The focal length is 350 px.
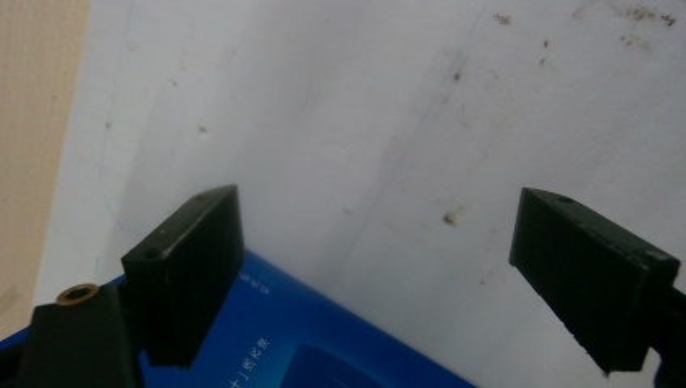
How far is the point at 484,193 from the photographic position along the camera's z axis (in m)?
0.188

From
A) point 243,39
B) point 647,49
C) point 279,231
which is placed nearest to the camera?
point 647,49

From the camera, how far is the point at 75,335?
0.056 m

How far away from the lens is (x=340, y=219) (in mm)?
210

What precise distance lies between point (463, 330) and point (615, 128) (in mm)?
136

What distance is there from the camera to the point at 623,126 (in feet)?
0.547

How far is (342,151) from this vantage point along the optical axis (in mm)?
199

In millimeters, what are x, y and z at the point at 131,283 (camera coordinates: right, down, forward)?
(-41, 17, 68)

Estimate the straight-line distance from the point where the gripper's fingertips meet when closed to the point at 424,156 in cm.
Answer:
8.8

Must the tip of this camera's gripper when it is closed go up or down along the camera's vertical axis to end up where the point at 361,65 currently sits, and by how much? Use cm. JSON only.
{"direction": "up", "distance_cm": 7.5}

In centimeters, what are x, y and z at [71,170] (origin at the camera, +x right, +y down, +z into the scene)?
(-19.0, -1.7, 24.4)

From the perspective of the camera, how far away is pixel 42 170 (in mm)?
270

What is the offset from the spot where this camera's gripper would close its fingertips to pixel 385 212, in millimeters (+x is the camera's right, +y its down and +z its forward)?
(15, 3, 89)

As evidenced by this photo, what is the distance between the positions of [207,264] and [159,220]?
18.1cm

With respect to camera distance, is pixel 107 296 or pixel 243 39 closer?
pixel 107 296

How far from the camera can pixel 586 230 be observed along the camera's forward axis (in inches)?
2.84

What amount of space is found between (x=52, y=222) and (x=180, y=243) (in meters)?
0.262

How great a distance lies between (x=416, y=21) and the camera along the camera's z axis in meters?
0.174

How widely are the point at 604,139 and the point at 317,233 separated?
0.158m

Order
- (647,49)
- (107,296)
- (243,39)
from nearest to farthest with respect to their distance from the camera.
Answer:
(107,296), (647,49), (243,39)

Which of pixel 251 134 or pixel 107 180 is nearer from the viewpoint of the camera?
pixel 251 134

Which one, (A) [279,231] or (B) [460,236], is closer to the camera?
(B) [460,236]

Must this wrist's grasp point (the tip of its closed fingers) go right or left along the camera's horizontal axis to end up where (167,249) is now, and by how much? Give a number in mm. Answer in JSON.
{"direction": "left", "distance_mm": 44}

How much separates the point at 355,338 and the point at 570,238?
5.96 inches

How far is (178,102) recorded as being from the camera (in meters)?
0.213

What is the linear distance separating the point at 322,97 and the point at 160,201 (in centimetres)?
13.2

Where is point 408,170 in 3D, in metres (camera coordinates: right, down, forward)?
(0.036, -0.013, 0.194)
